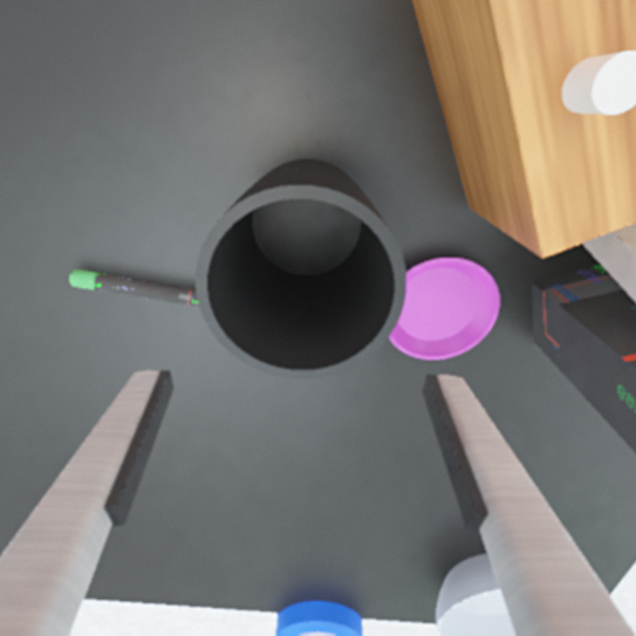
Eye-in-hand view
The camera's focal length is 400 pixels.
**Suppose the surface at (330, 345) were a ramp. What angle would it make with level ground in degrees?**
89 degrees.

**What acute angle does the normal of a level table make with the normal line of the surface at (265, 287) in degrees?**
88 degrees.

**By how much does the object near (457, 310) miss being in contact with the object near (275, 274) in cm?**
2.4 centimetres.

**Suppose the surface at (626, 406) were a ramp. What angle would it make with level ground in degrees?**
90 degrees.

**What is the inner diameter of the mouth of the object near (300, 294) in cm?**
6.3 centimetres.

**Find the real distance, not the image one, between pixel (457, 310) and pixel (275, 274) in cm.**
10.8 centimetres.

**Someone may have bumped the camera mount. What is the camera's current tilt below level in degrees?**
62 degrees.

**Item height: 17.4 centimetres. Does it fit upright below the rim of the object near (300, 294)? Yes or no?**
No.

